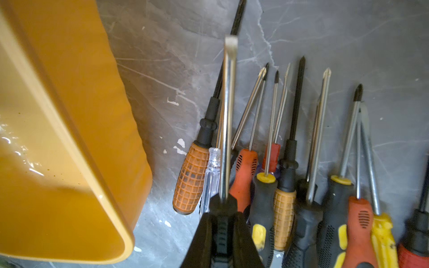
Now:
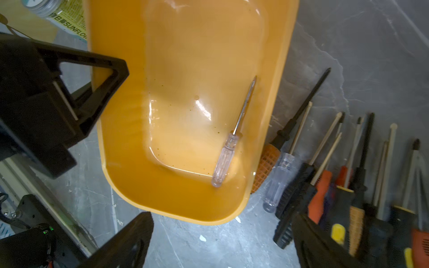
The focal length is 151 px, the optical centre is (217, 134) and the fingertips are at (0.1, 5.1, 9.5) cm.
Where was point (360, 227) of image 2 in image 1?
[291, 213]
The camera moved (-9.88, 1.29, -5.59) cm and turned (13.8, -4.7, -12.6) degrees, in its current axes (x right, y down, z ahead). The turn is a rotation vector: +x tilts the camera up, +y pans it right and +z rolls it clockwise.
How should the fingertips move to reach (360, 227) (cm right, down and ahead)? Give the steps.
In image 1: (291, 213)
Lens distortion: small
With the camera's turn undone = (291, 213) rotated by (-13.8, 4.7, 12.6) degrees = (295, 294)
Shift in y = 294 - 227 = 67 px
Pixels from centre = 294 - 134 = 160 px
Depth = (focal length * move down - pixels from centre * move ahead) / shift = (151 * 1.29 - 160 * (-5.59)) / 67 = (194.79 - (-894.4)) / 67 = 1089.19 / 67 = 16.3 cm
Right of the camera ≈ 15.5 cm
Down from the camera ≈ 9.4 cm
Offset = (right, down, depth) - fingertips = (15.5, 9.4, 16.3) - (0.1, 5.1, 9.5) = (15.4, 4.3, 6.8) cm
Would closing now pinch that exact spot? no
